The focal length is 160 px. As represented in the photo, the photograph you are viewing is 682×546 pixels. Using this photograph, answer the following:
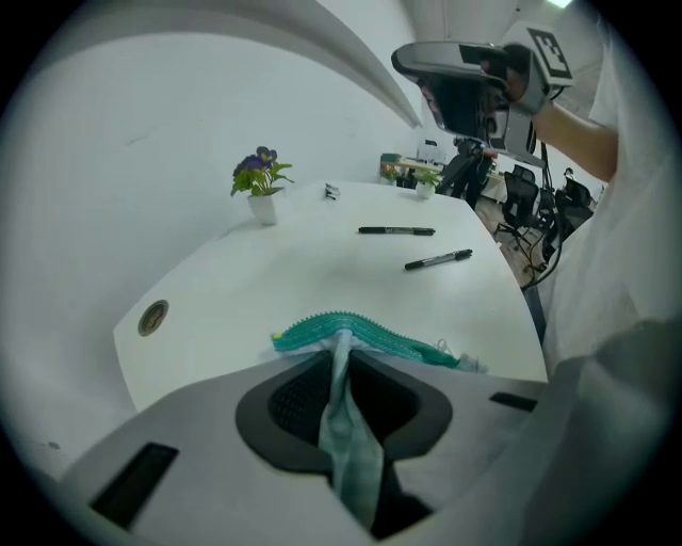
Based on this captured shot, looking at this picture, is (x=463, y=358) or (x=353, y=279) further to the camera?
(x=353, y=279)

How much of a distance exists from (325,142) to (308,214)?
2.118ft

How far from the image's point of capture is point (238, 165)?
245mm

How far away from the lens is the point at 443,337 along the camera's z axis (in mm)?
144

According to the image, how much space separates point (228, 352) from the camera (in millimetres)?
138

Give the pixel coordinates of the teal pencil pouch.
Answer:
(386,340)

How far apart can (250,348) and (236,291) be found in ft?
0.30

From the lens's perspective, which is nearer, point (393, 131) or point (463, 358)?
point (463, 358)

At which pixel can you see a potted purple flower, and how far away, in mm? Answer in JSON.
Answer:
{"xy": [259, 181], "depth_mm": 280}

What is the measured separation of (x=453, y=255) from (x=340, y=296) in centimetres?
19.7

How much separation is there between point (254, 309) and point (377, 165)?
180.5 cm

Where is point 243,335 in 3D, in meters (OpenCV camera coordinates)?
(-0.104, 0.068, 0.153)

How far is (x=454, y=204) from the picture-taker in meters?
0.44

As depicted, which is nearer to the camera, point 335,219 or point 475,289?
point 475,289

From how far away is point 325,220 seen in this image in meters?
0.34

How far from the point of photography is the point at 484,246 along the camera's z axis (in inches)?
10.29

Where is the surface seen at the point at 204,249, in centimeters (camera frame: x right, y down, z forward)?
(-28.6, -5.0, 28.0)

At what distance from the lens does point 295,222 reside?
337 mm

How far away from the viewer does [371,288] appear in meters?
0.20
